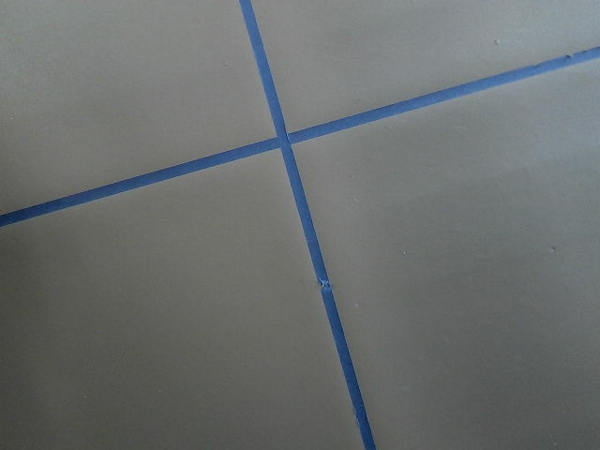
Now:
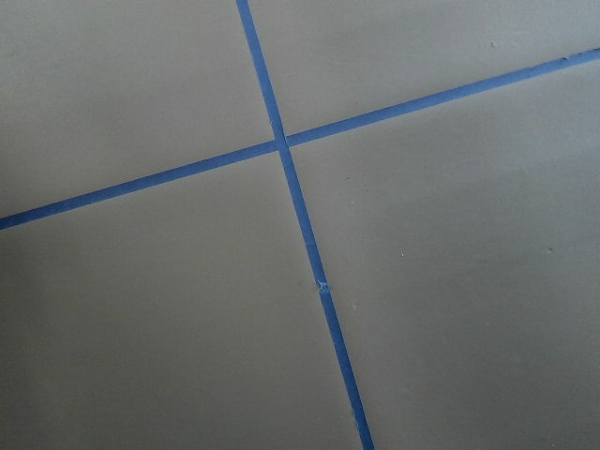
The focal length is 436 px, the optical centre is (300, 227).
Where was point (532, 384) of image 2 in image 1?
[534, 383]
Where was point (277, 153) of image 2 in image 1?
[278, 150]
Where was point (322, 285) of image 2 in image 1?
[323, 283]
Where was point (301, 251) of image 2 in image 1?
[303, 249]
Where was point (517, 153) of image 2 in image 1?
[520, 151]
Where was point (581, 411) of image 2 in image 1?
[583, 410]
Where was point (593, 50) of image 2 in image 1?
[597, 48]
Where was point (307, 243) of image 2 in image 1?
[309, 241]
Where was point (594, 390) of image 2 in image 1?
[596, 389]
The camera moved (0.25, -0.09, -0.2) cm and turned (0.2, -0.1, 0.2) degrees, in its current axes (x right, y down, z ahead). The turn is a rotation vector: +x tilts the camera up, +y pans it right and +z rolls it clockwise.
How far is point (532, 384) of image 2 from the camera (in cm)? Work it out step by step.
Match in image 1: (534, 383)
Lens distortion: small
Without the rotation = (534, 383) rotated by (-0.2, 0.1, -0.2) degrees = (536, 384)
Shift in x = 536 - 532 = 4 px, too small to triangulate
Depth by eye ≈ 39.5 cm
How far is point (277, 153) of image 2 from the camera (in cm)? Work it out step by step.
Match in image 1: (278, 150)
Lens distortion: small
Without the rotation = (278, 150) rotated by (-0.2, 0.1, -0.2) degrees = (279, 152)
Shift in x = 279 - 277 = 2 px, too small to triangulate
Depth by eye ≈ 39.7 cm
